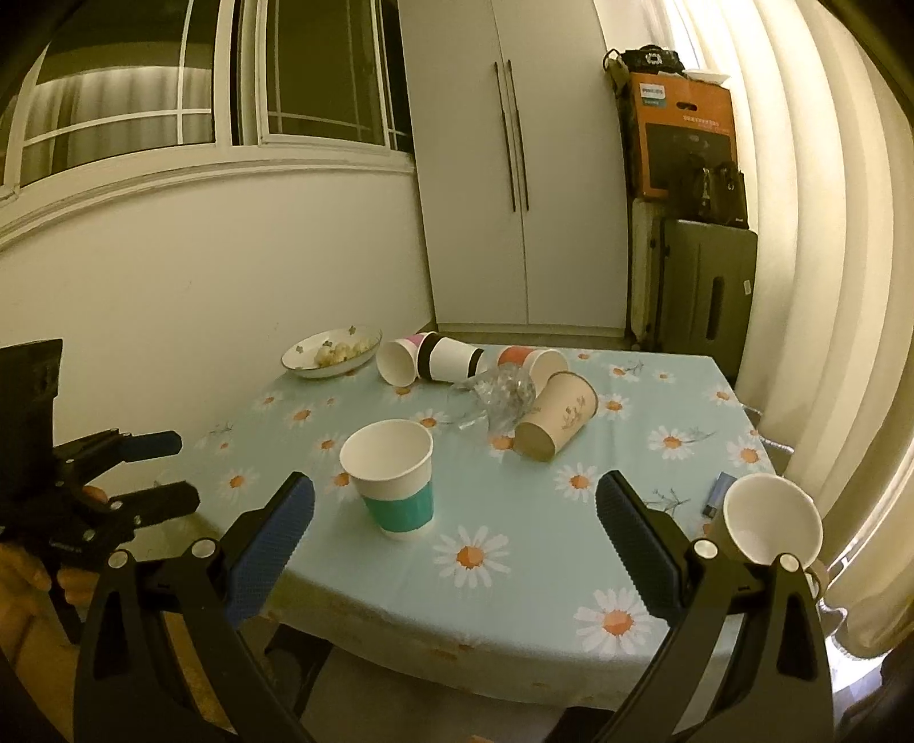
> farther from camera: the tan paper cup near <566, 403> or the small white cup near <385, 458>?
tan paper cup
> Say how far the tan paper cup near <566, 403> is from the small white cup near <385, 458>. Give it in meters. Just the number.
0.191
